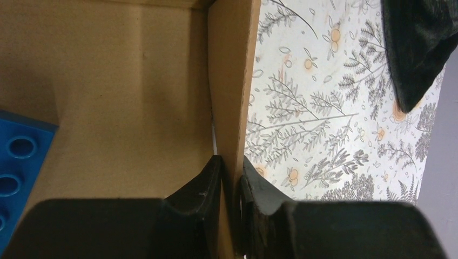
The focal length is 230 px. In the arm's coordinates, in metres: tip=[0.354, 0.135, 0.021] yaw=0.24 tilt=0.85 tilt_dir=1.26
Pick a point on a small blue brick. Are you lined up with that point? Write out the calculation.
Small blue brick: at (27, 133)
Going straight down, the gripper lands at: (216, 154)
Gap right in the image ≈ -0.097 m
Gap up in the image ≈ 0.028 m
Image right, in the arm's axes = (cos(yaw), sin(yaw)) = (cos(0.24), sin(0.24)) = (0.971, 0.238)
Image up, in the arm's axes = (-sin(yaw), cos(yaw)) = (-0.238, 0.971)
Move = gap right × image right + gap up × image up = -0.097 × (0.971, 0.238) + 0.028 × (-0.238, 0.971) = (-0.101, 0.004) m
Target = tip + move = (0.354, 0.135) + (-0.101, 0.004) = (0.253, 0.139) m
Distance to move = √((-0.101)² + 0.004²) = 0.101 m
Lined up (within 0.02 m)? 0.101 ≥ 0.02, so no
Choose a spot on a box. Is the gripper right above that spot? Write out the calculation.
Box: at (116, 67)
Going straight down, the gripper lands at: (216, 154)
Gap right in the image ≈ -0.060 m
Gap up in the image ≈ 0.057 m
Image right, in the arm's axes = (cos(yaw), sin(yaw)) = (cos(0.24), sin(0.24)) = (0.971, 0.238)
Image up, in the arm's axes = (-sin(yaw), cos(yaw)) = (-0.238, 0.971)
Move = gap right × image right + gap up × image up = -0.060 × (0.971, 0.238) + 0.057 × (-0.238, 0.971) = (-0.072, 0.041) m
Target = tip + move = (0.354, 0.135) + (-0.072, 0.041) = (0.282, 0.176) m
Distance to move = √((-0.072)² + 0.041²) = 0.083 m
Lined up (within 0.02 m)? 0.083 ≥ 0.02, so no
